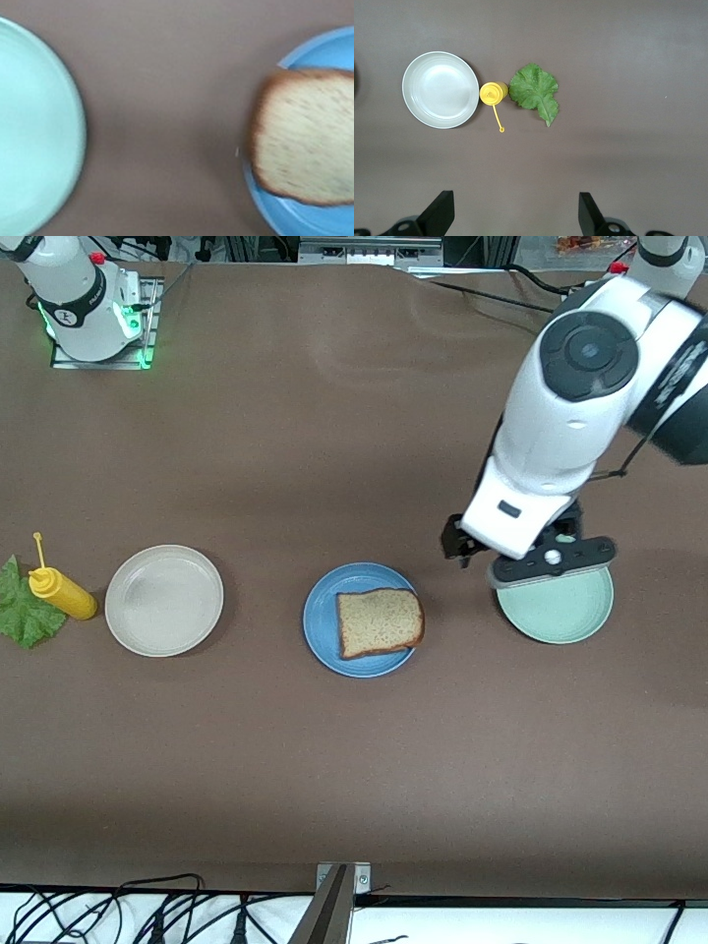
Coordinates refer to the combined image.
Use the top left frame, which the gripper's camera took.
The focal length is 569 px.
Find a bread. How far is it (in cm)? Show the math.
Location: (341, 136)
Endpoints: (329, 205), (341, 69)
Span in pixels = √((341 − 329)² + (205 − 69)²) = 137 px
Real span ≈ 10.9 cm
Distance from the camera = focal length × real span ÷ span in pixels = 569 × 10.9 ÷ 137 = 45.3 cm
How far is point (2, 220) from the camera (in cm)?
47.6
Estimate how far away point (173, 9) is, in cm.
47.4
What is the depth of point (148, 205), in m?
0.48
